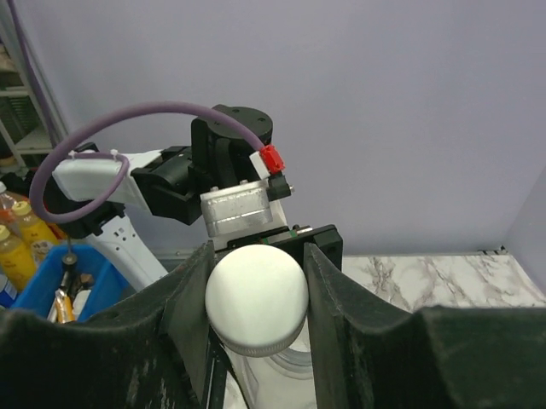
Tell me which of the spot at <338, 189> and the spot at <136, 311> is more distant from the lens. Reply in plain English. It would be the spot at <338, 189>.
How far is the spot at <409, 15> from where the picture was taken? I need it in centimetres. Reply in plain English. The spot at <409, 15> sits about 56.5 cm away.
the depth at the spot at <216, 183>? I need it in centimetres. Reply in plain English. Depth: 30.1 cm.
